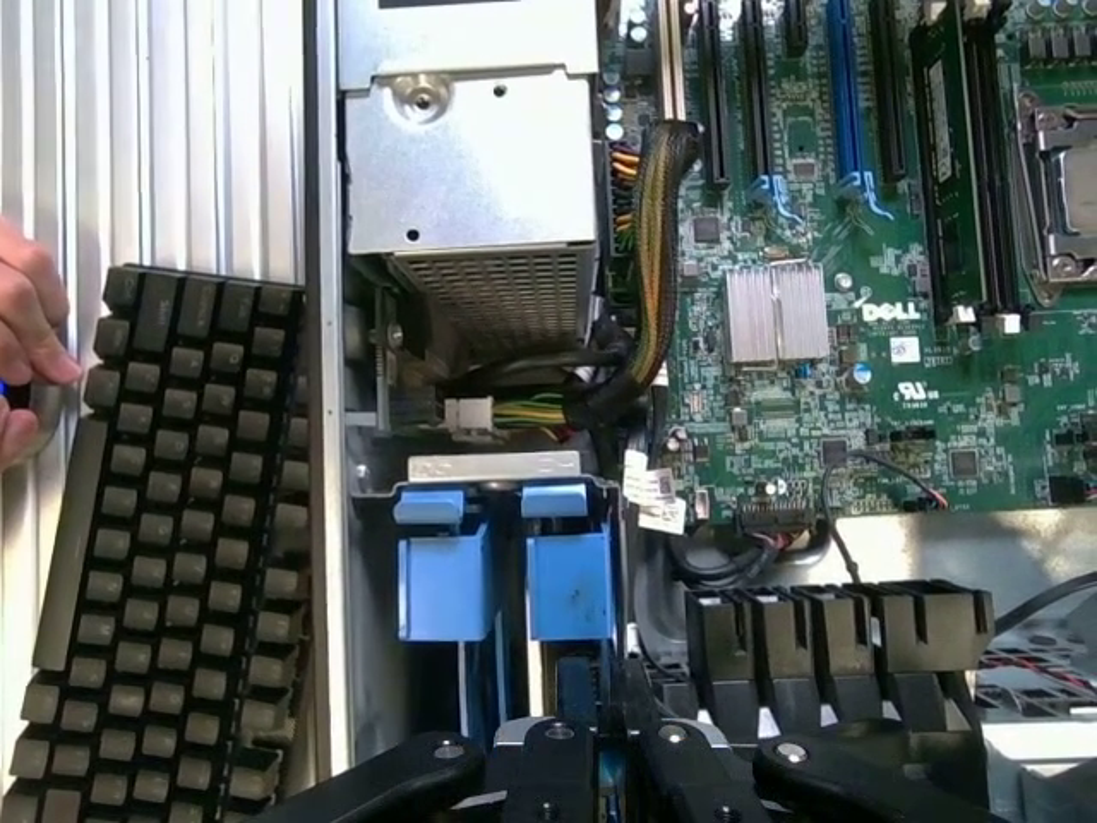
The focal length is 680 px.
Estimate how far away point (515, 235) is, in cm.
17.0
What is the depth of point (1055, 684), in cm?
24.8
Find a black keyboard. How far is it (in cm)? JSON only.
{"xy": [168, 652], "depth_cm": 30.1}
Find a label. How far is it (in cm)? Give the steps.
Location: (664, 518)
Edge pixels: (640, 516), (684, 516)
Span in the image = 684 - 640 = 44 px
Real span ≈ 1.7 cm
Depth = focal length · real span / span in the image = 680 · 1.7 / 44 = 26.3 cm
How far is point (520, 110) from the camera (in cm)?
17.2
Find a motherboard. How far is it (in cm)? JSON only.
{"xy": [888, 210], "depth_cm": 31.8}
